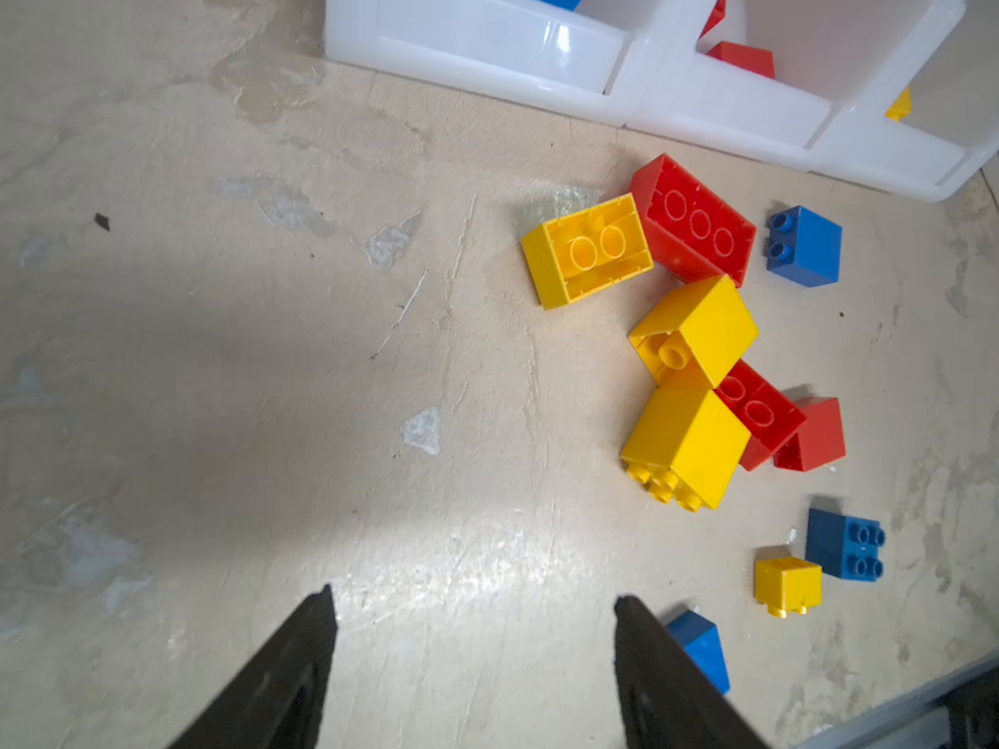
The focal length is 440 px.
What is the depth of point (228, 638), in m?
0.146
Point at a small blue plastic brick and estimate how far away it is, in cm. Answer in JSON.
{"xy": [806, 239], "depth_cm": 24.0}
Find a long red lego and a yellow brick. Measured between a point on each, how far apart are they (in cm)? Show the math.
Long red lego: pixel (698, 234), depth ≈ 20.6 cm
Yellow brick: pixel (585, 250), depth ≈ 18.2 cm
Gap across the image ≈ 6.1 cm
Depth gap = 20.6 - 18.2 = 2.4 cm
Straight-line distance = √(gap across the image² + depth gap²) = √(6.1² + 2.4²) = 6.6 cm
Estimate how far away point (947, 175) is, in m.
0.250
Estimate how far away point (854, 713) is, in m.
0.261
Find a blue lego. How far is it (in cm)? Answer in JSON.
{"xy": [693, 631], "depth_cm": 20.6}
